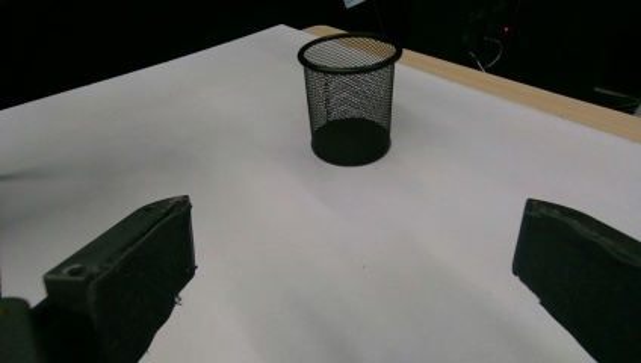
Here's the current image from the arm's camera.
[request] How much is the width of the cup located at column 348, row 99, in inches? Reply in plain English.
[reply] From the image, the width of the cup located at column 348, row 99 is estimated at 3.0 inches.
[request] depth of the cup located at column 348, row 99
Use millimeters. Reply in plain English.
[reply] The cup located at column 348, row 99 is at a depth of 275 millimeters.
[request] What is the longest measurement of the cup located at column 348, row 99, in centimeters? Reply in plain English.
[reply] The longest side of the cup located at column 348, row 99 is approximately 12.6 centimeters.
